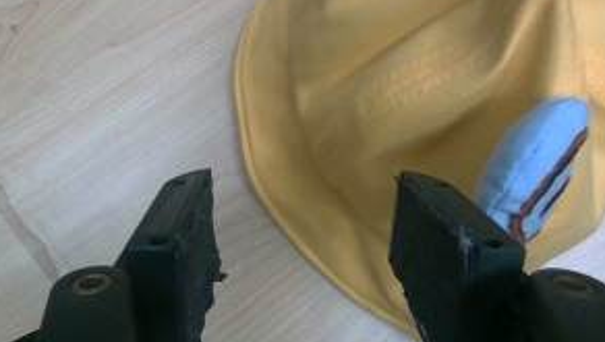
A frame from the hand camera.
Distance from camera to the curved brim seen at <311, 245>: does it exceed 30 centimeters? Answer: no
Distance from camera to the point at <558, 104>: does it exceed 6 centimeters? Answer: yes
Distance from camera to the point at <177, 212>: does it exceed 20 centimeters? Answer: no
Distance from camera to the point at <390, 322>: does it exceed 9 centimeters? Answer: yes
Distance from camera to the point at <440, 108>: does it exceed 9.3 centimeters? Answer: yes
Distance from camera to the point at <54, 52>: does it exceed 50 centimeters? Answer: no
